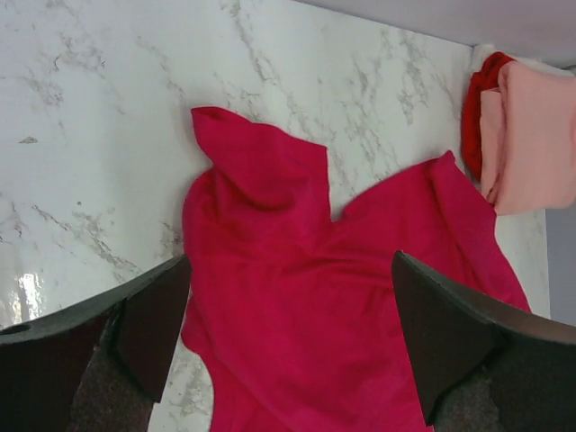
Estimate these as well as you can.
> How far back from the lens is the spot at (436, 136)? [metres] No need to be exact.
The depth is 0.53 metres.
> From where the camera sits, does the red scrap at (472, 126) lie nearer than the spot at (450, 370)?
no
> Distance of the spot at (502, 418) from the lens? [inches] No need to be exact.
I'd say 3 inches.
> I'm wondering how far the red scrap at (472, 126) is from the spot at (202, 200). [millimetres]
Estimated: 433 millimetres.
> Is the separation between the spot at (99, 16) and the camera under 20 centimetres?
no
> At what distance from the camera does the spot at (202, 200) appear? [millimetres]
Roughly 339 millimetres.
